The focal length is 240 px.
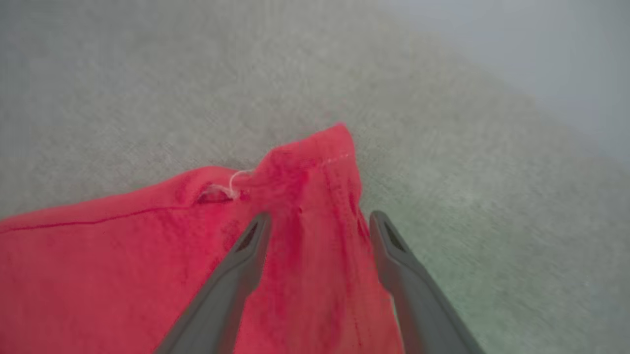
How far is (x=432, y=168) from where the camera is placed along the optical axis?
0.147m

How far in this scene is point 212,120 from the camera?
148 millimetres

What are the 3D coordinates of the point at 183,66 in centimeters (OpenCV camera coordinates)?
(-8.5, -7.2, 15.8)

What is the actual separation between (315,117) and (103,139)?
130 mm

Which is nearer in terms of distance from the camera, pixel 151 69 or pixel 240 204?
pixel 240 204

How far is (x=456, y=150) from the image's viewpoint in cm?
15.2

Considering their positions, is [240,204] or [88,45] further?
[88,45]

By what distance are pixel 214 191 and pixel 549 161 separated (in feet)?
0.692

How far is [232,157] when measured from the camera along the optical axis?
14.2 centimetres

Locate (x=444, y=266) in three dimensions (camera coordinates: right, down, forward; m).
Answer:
(0.071, 0.050, 0.133)

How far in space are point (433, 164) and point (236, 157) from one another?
0.118 meters

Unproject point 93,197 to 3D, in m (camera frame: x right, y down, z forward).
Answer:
(-0.126, 0.012, 0.136)

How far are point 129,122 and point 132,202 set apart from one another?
54 millimetres

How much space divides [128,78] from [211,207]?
109mm

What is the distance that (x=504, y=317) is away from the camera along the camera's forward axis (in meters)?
0.128

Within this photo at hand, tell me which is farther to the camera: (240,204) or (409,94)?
(409,94)

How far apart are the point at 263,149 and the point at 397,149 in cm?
8.1

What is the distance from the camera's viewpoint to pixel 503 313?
12.9cm

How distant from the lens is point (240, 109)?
150mm

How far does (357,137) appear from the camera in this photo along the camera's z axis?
0.149 meters

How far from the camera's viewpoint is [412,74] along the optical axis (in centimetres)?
16.6
